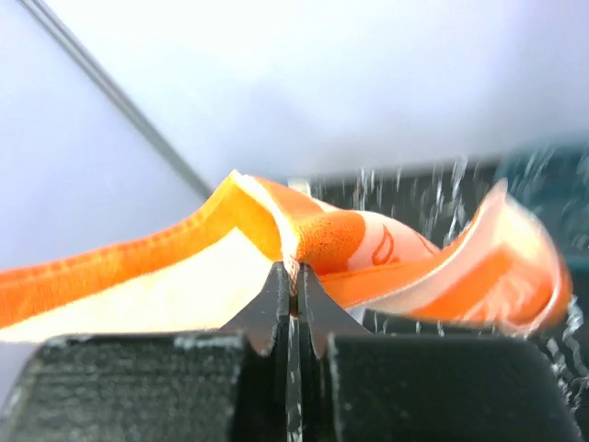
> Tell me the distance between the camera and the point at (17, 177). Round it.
75 centimeters
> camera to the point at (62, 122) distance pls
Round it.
83 centimeters
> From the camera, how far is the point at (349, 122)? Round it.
78 centimeters
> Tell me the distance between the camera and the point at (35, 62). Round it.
79 centimeters
